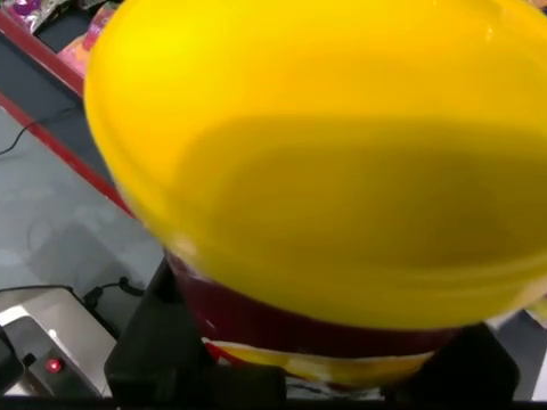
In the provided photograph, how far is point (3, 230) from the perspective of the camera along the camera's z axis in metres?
1.077

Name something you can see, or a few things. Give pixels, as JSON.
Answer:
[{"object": "lid", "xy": [352, 160]}]

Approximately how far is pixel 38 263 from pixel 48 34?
0.642 meters

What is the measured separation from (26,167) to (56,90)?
0.259 metres

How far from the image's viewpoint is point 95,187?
1.092 metres

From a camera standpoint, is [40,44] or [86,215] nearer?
[40,44]

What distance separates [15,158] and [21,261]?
1.084 ft

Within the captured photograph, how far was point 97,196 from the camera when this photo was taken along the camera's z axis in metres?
1.145

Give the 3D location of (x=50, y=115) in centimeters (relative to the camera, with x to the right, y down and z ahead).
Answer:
(-67.2, -27.0, 110.5)

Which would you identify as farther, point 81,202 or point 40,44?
point 81,202

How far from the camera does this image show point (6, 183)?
3.667ft

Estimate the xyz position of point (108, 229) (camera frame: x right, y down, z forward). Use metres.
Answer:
(-0.500, 0.075, 1.119)

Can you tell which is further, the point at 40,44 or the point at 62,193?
the point at 62,193

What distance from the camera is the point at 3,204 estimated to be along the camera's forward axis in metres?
1.100

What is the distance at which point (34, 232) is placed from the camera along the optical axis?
3.565 ft

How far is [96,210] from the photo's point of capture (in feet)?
3.712

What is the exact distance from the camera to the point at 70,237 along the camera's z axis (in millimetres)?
1097

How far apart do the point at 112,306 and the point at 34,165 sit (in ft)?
1.687
